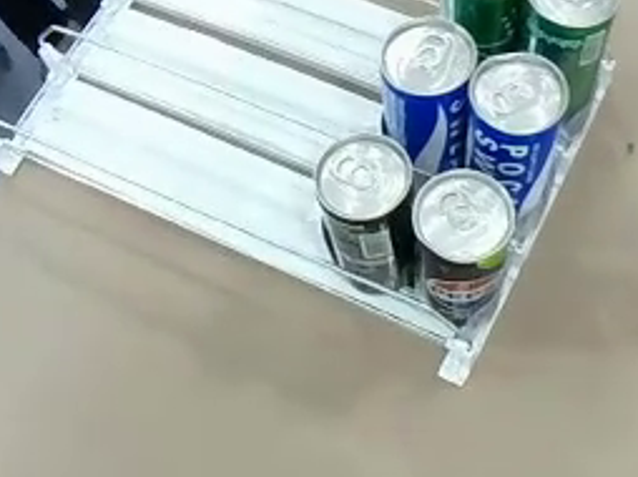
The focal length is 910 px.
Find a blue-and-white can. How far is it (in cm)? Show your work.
Position in the image: (521, 91)
Edge pixels: (473, 130), (558, 130)
Apparent size = 558 − 473 = 85 px
Physical size ≈ 4.4 cm
Depth = focal length × physical size / apparent size = 910 × 4.4 / 85 = 47.1 cm
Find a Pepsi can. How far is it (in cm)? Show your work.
Position in the image: (430, 58)
Edge pixels: (385, 95), (468, 95)
Apparent size = 468 − 385 = 83 px
Physical size ≈ 4.4 cm
Depth = focal length × physical size / apparent size = 910 × 4.4 / 83 = 48.2 cm
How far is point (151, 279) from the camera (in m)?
0.578
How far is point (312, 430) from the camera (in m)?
0.553
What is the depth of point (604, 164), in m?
0.605
